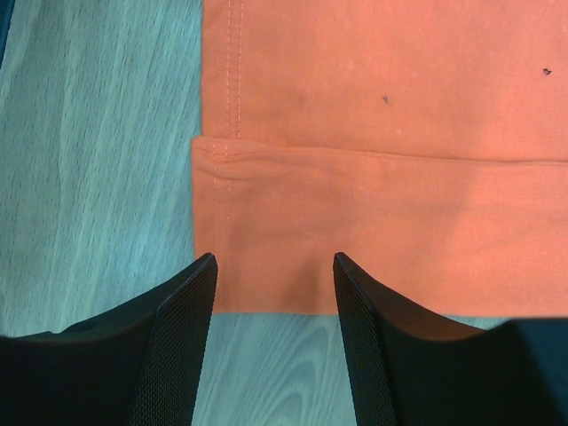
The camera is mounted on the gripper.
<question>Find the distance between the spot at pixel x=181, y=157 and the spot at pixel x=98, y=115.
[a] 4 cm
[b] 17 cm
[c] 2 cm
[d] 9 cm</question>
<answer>a</answer>
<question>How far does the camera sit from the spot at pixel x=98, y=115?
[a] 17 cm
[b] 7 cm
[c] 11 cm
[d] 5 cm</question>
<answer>a</answer>
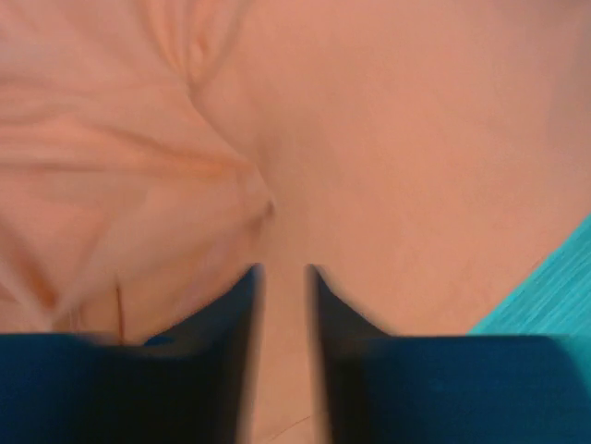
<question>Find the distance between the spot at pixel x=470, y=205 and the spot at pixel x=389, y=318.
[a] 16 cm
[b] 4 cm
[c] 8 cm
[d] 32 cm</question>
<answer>a</answer>
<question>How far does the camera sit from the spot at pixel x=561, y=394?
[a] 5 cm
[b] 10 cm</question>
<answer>a</answer>
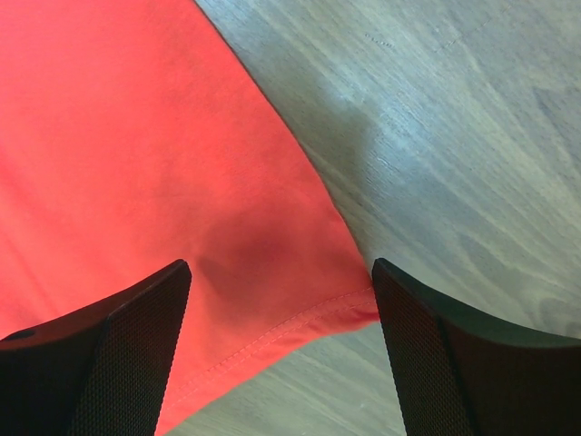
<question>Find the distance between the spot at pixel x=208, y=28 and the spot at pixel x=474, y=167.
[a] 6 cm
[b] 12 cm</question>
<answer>b</answer>
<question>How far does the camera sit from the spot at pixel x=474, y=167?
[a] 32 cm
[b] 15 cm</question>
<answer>b</answer>
